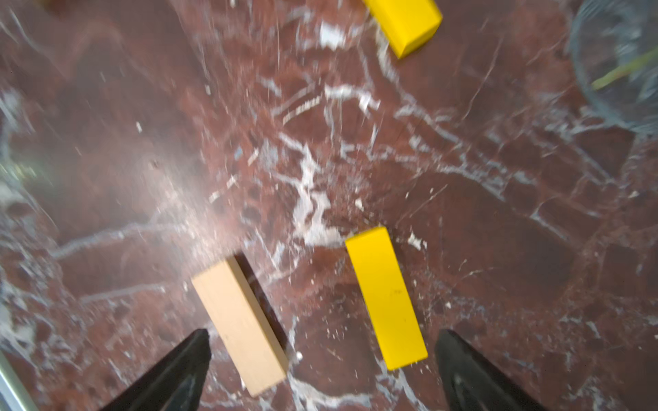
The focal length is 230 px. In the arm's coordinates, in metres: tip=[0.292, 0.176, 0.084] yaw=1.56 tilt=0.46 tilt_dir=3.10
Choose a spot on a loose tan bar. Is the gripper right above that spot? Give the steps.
Loose tan bar: pixel (240, 326)
Where the gripper would land: (322, 276)
Offset right in the image ≈ -0.058 m
Offset up in the image ≈ -0.030 m
Image right, in the arm's axes = (cos(yaw), sin(yaw)) = (cos(1.56), sin(1.56)) = (0.011, 1.000)
Image up, in the arm's axes = (-sin(yaw), cos(yaw)) = (-1.000, 0.011)
Move = offset right × image right + offset up × image up = -0.058 × (0.011, 1.000) + (-0.030) × (-1.000, 0.011) = (0.029, -0.058) m
New position = tip + move = (0.292, 0.176) + (0.029, -0.058) = (0.321, 0.118) m
Length of the move = √(0.029² + (-0.058)²) = 0.065 m
Lined up (within 0.02 m)? 0.065 ≥ 0.02, so no
